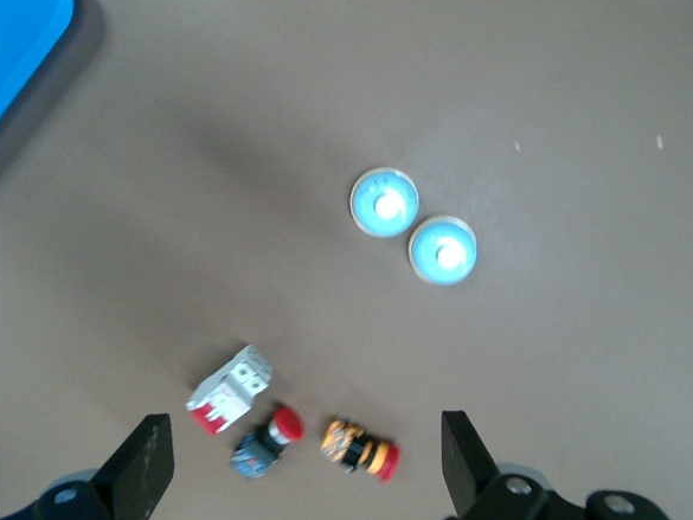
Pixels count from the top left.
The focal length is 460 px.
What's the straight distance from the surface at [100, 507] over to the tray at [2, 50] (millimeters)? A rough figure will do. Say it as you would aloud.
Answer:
four hundred ninety-three millimetres
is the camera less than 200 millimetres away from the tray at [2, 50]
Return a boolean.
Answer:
false
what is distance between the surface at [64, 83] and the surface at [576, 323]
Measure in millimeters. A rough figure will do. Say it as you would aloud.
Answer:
five hundred forty-seven millimetres
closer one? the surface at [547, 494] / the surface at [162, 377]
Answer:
the surface at [547, 494]
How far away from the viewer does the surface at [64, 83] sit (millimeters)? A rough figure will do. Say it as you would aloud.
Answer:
four hundred twenty-seven millimetres
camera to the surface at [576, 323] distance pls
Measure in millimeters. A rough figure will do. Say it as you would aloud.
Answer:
four hundred fifty-two millimetres
